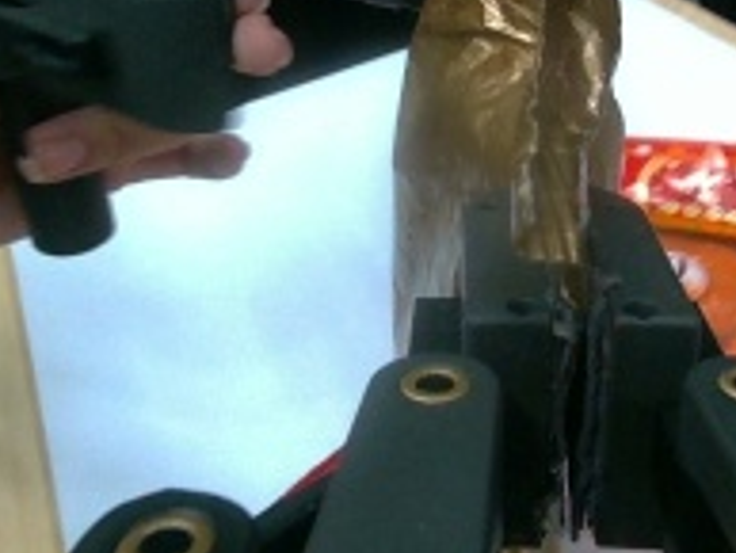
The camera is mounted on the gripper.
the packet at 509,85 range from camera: 10.3 cm
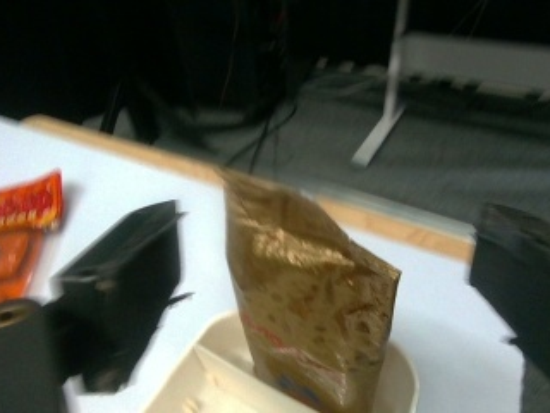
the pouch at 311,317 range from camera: 16.9 cm
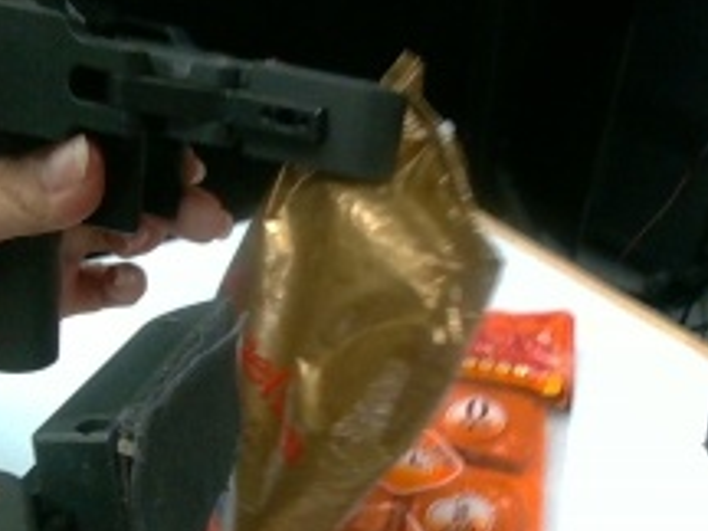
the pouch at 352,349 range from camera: 16.9 cm
